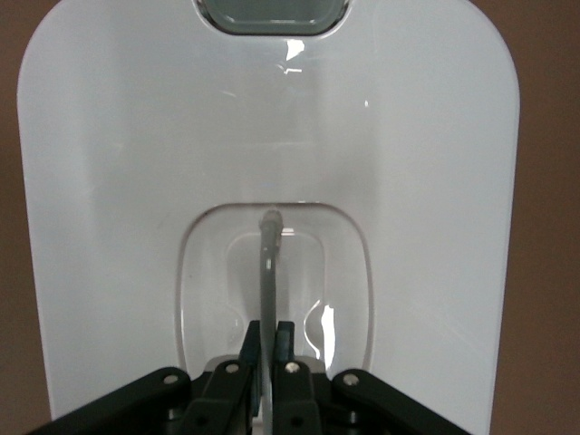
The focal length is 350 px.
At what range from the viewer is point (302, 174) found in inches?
6.38

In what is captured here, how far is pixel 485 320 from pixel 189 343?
149 mm

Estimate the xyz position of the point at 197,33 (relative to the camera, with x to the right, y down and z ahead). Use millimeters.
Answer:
(-42, -82, 151)

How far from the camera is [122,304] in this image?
17.3 cm

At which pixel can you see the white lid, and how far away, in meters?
(137,181), 0.165 meters

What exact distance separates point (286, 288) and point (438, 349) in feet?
0.273

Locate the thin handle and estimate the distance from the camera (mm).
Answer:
(269, 263), 157 mm

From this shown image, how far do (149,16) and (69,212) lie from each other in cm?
9.7

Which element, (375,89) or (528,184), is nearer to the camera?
(375,89)

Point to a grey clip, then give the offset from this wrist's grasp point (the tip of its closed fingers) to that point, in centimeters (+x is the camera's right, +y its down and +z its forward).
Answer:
(270,14), offset (0.1, -15.2, -1.3)

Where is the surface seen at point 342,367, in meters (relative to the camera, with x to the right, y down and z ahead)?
(0.025, 0.075, 0.180)

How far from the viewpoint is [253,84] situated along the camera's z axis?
0.155 meters

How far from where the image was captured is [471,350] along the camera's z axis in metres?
0.179

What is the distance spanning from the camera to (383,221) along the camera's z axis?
6.51 inches

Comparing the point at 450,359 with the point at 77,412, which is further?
the point at 450,359

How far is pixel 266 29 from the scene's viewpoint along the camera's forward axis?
0.150 m

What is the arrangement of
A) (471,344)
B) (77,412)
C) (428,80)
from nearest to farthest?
1. (77,412)
2. (428,80)
3. (471,344)

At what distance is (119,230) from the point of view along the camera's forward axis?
0.169 meters

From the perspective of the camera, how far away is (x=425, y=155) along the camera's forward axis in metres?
0.160

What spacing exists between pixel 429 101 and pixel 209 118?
99 mm
